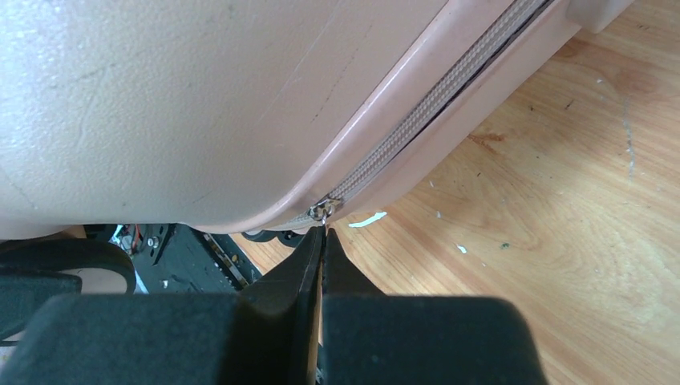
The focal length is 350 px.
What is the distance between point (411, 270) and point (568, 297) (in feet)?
0.301

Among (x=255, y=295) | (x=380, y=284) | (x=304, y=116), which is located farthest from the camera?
(x=380, y=284)

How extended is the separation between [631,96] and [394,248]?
159 millimetres

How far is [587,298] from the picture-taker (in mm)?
183

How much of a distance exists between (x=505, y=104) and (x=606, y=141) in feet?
0.182

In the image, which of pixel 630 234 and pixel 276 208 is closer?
pixel 276 208

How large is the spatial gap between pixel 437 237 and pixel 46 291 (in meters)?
0.201

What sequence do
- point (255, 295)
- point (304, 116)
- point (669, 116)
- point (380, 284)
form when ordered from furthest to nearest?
point (380, 284)
point (669, 116)
point (304, 116)
point (255, 295)

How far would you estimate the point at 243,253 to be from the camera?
1.175 ft

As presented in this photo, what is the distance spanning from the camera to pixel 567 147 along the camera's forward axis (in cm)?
19.0

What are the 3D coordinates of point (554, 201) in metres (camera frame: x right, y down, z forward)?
(0.123, 0.006, 0.193)

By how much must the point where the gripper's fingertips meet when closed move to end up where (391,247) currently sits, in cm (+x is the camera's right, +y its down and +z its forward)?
(4.6, 2.1, 10.0)

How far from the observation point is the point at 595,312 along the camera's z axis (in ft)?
0.595

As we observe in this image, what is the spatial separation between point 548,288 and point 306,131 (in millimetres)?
175

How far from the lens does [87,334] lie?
0.031 m

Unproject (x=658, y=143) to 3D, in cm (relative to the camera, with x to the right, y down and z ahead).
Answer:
(15.9, -2.3, 16.8)

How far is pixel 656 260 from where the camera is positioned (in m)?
0.168

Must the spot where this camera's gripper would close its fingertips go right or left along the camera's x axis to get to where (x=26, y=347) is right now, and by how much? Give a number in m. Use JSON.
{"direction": "left", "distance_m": 0.022}

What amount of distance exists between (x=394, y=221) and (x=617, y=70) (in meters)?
0.152

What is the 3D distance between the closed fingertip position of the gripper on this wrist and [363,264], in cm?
12.2

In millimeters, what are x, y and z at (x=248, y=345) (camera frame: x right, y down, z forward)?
(-10, 18, 40)

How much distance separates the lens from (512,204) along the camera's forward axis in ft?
0.673

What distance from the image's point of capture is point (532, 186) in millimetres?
199

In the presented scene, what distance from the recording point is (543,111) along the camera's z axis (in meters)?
0.197

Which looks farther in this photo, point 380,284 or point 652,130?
point 380,284

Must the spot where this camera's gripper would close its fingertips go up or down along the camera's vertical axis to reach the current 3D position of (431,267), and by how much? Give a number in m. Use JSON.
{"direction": "down", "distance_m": 0.032}

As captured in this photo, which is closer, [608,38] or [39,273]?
[39,273]
